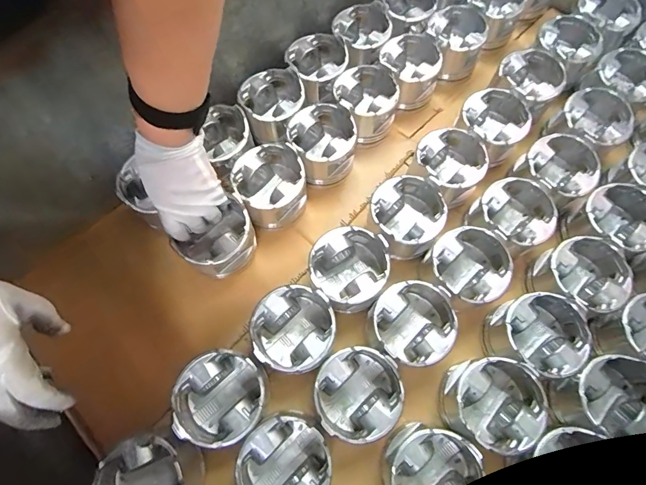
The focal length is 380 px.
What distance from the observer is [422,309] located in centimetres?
50.9

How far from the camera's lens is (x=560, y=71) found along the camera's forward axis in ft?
2.003

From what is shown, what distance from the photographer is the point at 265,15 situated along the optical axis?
559 mm

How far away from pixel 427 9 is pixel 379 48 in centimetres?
14.1

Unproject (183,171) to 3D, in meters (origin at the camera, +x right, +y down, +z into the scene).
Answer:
(-0.159, -0.081, 0.430)

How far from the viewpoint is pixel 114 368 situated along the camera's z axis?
51.2 cm

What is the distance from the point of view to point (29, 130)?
41.5 cm

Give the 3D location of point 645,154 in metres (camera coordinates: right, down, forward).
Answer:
(0.471, -0.128, 0.553)

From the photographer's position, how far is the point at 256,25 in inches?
22.00

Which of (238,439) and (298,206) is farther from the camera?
(298,206)

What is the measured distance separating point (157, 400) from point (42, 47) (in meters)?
0.438

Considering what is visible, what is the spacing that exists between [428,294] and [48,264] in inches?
19.50

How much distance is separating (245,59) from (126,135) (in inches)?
8.49

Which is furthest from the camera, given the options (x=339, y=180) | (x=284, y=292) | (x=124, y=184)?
(x=339, y=180)

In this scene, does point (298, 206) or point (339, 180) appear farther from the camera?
point (339, 180)

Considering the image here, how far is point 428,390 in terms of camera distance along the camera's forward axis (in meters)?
0.510

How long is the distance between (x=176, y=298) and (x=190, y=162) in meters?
0.223

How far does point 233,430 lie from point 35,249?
1.098ft

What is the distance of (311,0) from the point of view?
610mm

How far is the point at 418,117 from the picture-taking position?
679mm

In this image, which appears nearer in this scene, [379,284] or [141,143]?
[141,143]

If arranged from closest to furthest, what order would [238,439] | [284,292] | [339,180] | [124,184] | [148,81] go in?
[148,81]
[238,439]
[284,292]
[124,184]
[339,180]

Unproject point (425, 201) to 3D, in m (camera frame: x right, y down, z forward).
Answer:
(0.150, -0.060, 0.556)
